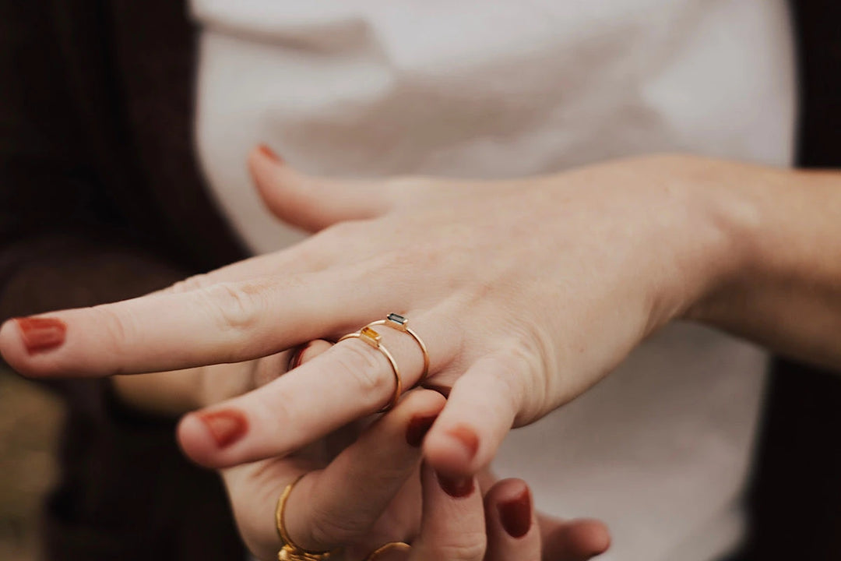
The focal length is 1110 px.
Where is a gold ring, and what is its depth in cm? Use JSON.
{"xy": [378, 346], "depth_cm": 24.8}
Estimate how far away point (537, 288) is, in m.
0.271
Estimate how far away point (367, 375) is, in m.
0.241
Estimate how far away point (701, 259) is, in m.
0.296
